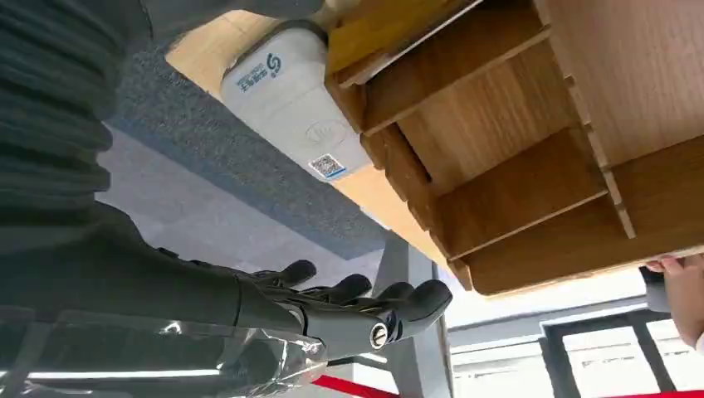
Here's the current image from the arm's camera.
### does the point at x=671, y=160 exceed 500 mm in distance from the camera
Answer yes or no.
no

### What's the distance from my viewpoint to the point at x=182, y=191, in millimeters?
1619

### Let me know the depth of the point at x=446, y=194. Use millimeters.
268

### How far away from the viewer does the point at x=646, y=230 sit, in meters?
0.205

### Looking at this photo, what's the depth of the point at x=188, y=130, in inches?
51.8

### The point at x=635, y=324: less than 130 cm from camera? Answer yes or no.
no

